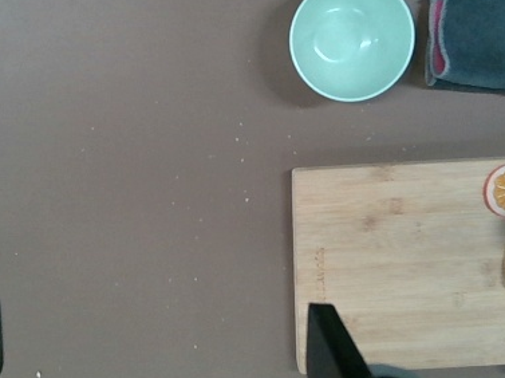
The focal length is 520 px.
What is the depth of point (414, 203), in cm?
55.5
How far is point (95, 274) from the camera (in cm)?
58.8
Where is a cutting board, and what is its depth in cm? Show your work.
Position in the image: (399, 244)
Opposite edges: (444, 160), (454, 367)
Apparent size = √((454 - 444)² + (367 - 160)²) = 207 px
Physical size ≈ 23.8 cm
Distance = focal length × physical size / apparent size = 520 × 23.8 / 207 = 59.8 cm
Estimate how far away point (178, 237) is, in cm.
58.0
